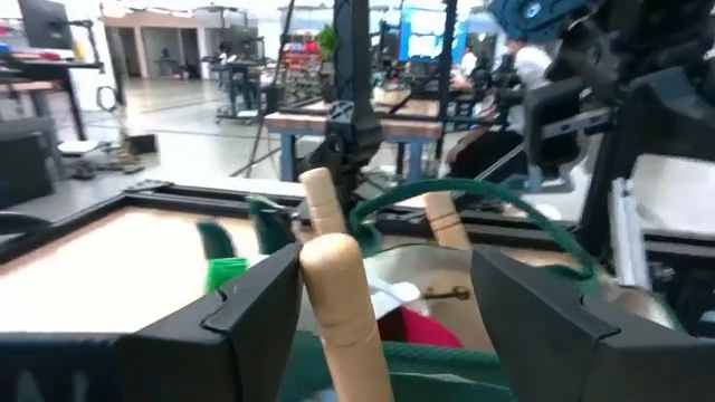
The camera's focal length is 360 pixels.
1. What is the current distance between the fingertips and the wooden tool handle near 442,217, in cm?
15.3 centimetres
